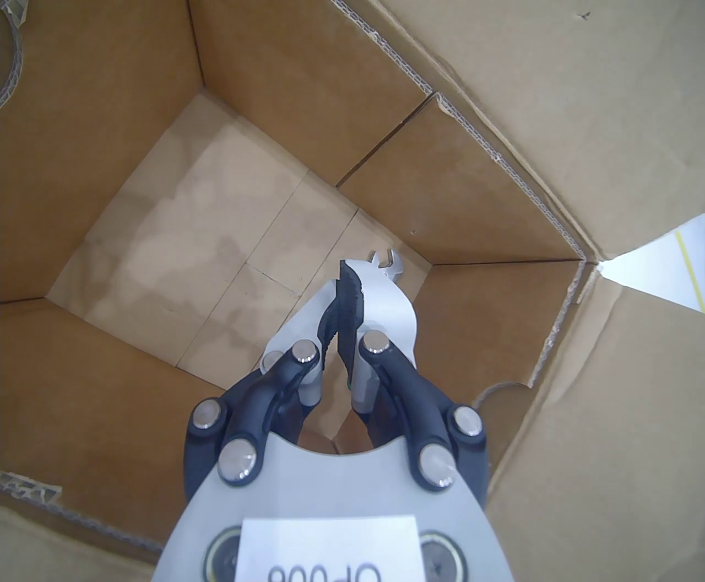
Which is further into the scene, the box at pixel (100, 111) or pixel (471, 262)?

pixel (471, 262)

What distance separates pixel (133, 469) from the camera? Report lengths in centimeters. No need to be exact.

~12cm

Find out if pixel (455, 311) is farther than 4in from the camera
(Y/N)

Y

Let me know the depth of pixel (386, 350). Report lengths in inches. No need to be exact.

~3in

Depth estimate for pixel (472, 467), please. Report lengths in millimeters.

~60mm

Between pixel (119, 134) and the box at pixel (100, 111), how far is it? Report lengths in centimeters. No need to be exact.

~3cm

